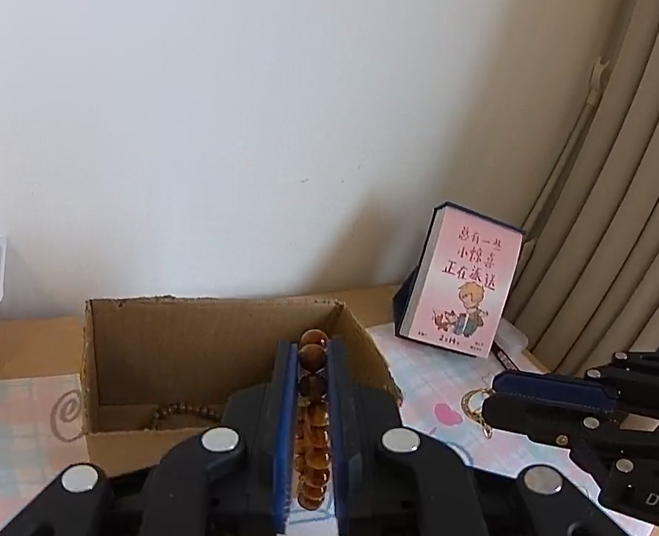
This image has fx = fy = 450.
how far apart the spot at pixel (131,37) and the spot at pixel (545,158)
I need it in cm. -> It's about 64.1 centimeters.
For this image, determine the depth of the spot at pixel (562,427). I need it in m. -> The spot at pixel (562,427) sits about 0.158 meters away.
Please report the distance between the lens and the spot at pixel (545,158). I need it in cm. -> 67.5 centimeters, roughly.
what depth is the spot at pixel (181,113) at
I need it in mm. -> Estimated at 346 millimeters.
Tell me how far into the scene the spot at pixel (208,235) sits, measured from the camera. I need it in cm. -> Depth: 43.1 centimeters.
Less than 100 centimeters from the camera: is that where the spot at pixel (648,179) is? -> yes
